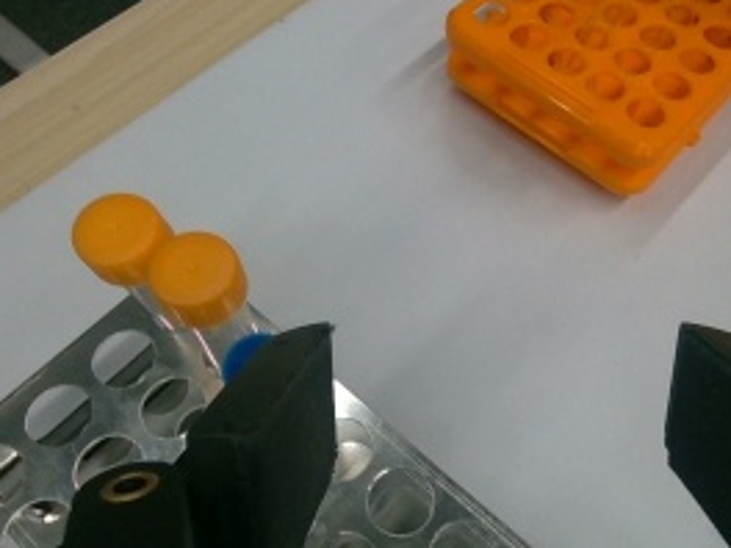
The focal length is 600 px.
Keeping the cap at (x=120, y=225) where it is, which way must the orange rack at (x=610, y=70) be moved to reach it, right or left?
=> left
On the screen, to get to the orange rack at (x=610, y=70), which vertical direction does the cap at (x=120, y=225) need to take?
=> up
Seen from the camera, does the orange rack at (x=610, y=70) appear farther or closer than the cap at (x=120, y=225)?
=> farther
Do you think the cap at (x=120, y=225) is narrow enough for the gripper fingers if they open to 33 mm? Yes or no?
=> yes
